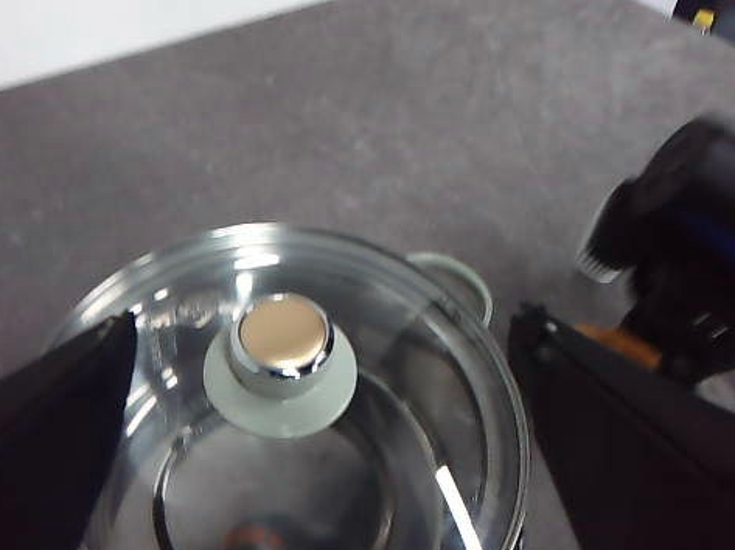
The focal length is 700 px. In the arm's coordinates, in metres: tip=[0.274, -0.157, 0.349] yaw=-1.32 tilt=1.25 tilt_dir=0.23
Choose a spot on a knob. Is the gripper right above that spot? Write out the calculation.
Knob: at (278, 342)
Going straight down, the gripper lands: below the image
Offset right in the image ≈ -0.014 m
Offset up in the image ≈ 0.111 m
Image right, in the arm's axes = (cos(yaw), sin(yaw)) = (cos(-1.32), sin(-1.32)) = (0.248, -0.969)
Image up, in the arm's axes = (-sin(yaw), cos(yaw)) = (0.969, 0.248)
Move = offset right * image right + offset up * image up = -0.014 * (0.248, -0.969) + 0.111 * (0.969, 0.248) = (0.104, 0.041) m
New position = tip + move = (0.274, -0.157) + (0.104, 0.041) = (0.378, -0.116) m
Distance to move = sqrt(0.104^2 + 0.041^2) = 0.112 m
Lined up (within 0.02 m)? 0.112 >= 0.02, so no
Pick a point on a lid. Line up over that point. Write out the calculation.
Lid: at (297, 375)
Going straight down, the gripper lands: below the image
Offset right in the image ≈ -0.005 m
Offset up in the image ≈ 0.096 m
Image right, in the arm's axes = (cos(yaw), sin(yaw)) = (cos(-1.32), sin(-1.32)) = (0.248, -0.969)
Image up, in the arm's axes = (-sin(yaw), cos(yaw)) = (0.969, 0.248)
Move = offset right * image right + offset up * image up = -0.005 * (0.248, -0.969) + 0.096 * (0.969, 0.248) = (0.092, 0.029) m
New position = tip + move = (0.274, -0.157) + (0.092, 0.029) = (0.366, -0.128) m
Distance to move = sqrt(0.092^2 + 0.029^2) = 0.096 m
Lined up to begin with (within 0.02 m)? 0.096 >= 0.02, so no
